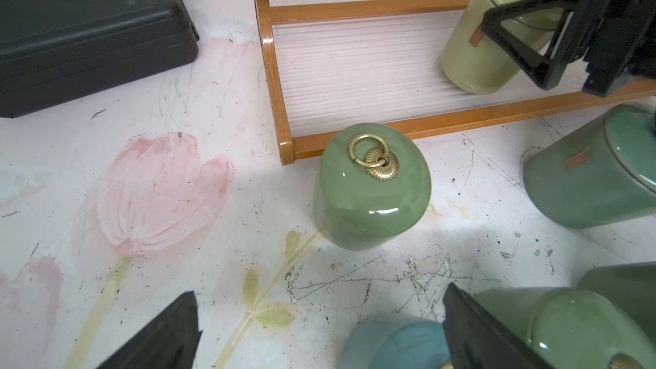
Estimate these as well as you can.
1. Am I to the right of the blue-grey canister at pixel 394,353, meaning I should slide left?
No.
2. how much left or right till im lined up with the flat black case at pixel 62,18
Don't use digits.
Left: two hundred seventeen millimetres.
3. What's the approach distance from the fingertips to the flat black case at pixel 62,18? Don't use digits.
One hundred seventy-eight millimetres.
4. Suppose you drive the end effector forward by 20 millimetres. Would you still come up short of the blue-grey canister at pixel 394,353?
No.
